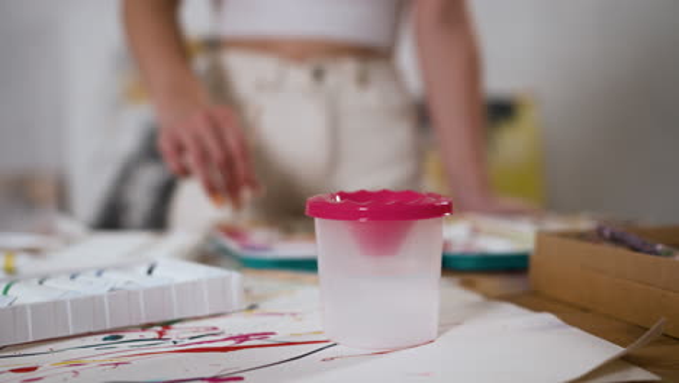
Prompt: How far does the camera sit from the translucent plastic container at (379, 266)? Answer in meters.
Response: Close to 0.457 m.

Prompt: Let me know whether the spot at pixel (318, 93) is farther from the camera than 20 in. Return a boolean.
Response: true

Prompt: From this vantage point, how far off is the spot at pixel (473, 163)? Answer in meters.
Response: 1.000 m from the camera.

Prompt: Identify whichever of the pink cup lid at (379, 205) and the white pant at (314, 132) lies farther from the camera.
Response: Looks like the white pant.

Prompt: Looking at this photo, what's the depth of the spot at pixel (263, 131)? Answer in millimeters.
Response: That's 1071 mm.

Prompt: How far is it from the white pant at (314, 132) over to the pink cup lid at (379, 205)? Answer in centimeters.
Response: About 61.1 cm apart.

